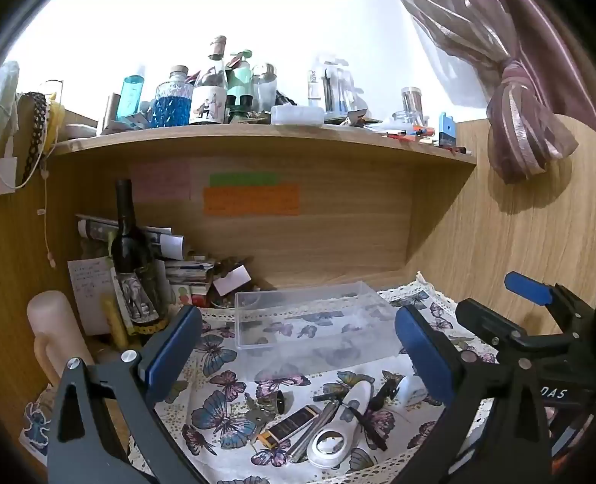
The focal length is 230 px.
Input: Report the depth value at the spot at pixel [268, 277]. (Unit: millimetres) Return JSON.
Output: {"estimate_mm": 535}
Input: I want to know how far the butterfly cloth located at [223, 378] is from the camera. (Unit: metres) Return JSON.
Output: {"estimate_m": 0.285}
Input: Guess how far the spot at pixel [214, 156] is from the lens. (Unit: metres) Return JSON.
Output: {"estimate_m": 0.438}
